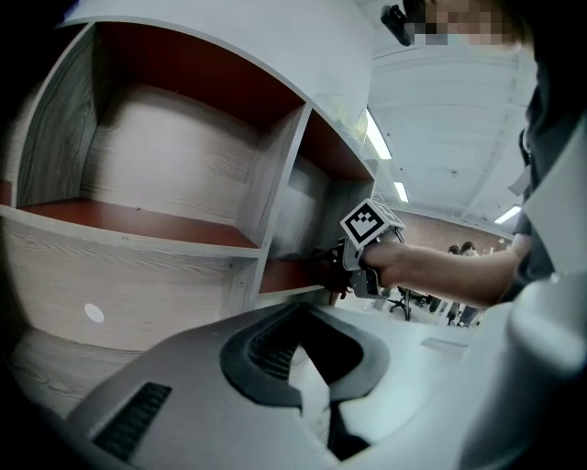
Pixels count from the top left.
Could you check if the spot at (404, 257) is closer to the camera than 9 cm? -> No
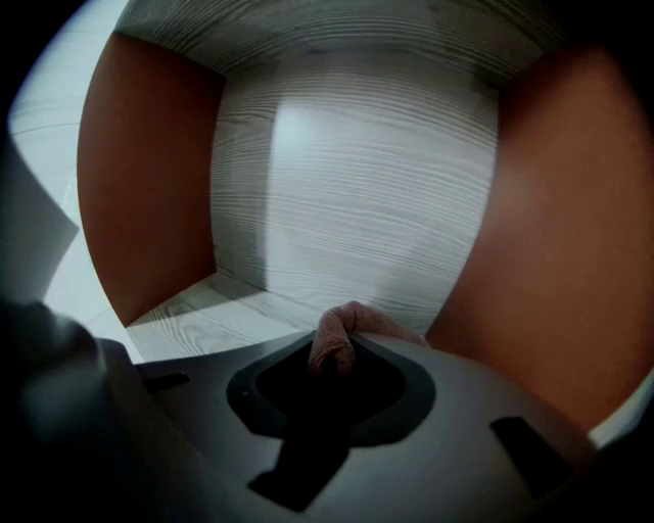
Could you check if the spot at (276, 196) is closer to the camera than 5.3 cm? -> No
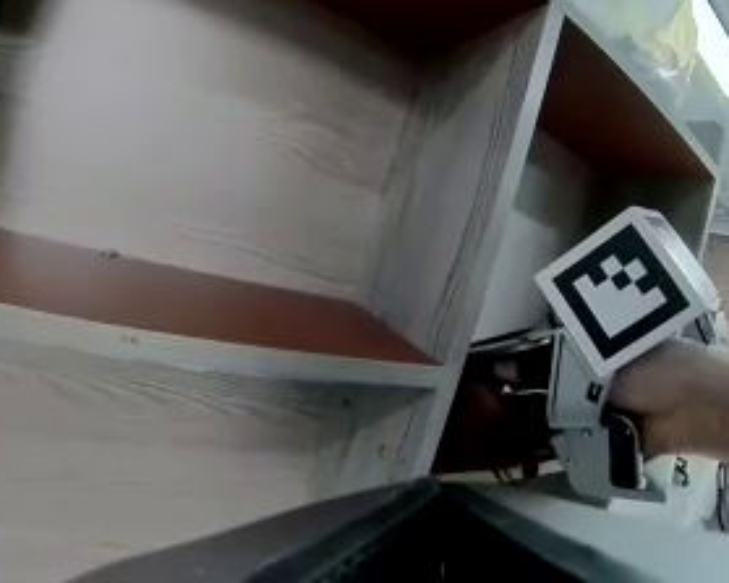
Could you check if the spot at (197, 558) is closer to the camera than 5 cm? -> No
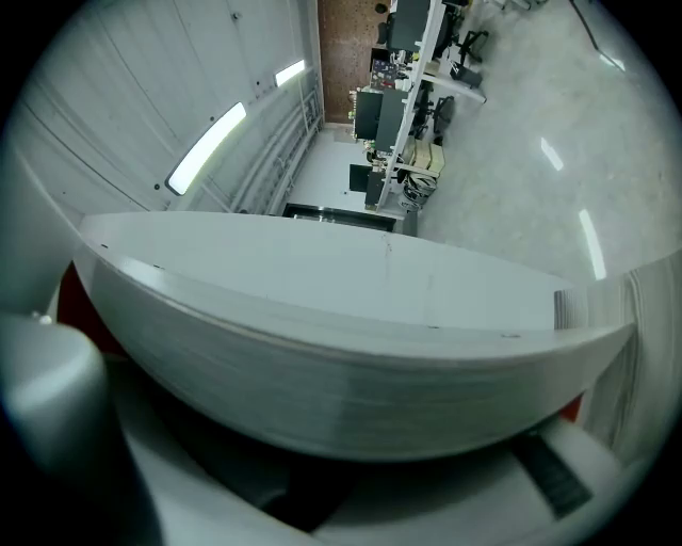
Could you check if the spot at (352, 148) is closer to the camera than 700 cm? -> Yes
